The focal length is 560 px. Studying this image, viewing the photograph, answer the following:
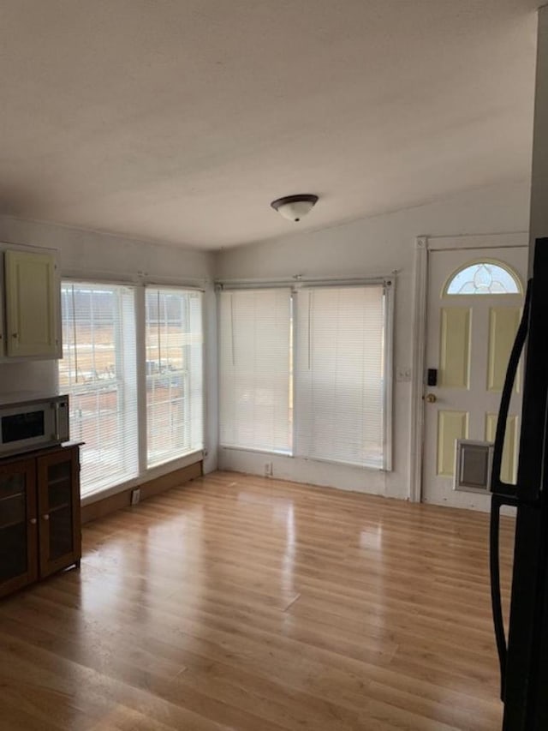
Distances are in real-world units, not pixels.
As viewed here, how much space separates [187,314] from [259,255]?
89 centimetres

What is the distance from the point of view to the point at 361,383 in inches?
193

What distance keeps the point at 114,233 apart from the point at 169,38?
8.99 feet

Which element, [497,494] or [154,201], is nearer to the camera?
[497,494]

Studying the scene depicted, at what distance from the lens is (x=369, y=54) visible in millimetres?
2021

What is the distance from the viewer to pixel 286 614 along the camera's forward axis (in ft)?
9.73

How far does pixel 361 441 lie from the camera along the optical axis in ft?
16.2

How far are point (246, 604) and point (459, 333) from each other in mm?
2697

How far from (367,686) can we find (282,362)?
3.24 meters

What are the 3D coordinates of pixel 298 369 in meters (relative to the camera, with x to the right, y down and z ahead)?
(0.23, 0.04, 5.21)

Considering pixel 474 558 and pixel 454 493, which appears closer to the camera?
pixel 474 558

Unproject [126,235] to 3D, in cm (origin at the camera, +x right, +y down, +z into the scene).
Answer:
(-117, -103, 443)

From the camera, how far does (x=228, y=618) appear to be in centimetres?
291

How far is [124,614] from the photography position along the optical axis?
2939 millimetres

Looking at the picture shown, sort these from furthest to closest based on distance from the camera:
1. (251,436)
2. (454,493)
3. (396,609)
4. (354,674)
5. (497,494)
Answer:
(251,436) → (454,493) → (396,609) → (354,674) → (497,494)

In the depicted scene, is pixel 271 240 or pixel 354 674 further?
pixel 271 240

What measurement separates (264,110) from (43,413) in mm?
2099

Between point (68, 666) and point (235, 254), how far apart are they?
12.7 ft

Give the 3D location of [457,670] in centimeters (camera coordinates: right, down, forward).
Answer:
(82, 137, 250)

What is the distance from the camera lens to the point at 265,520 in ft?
14.2

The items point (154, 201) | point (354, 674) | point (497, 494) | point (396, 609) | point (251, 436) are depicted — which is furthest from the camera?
point (251, 436)

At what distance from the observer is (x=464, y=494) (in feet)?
15.0

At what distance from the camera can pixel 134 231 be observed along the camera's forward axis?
14.3 feet
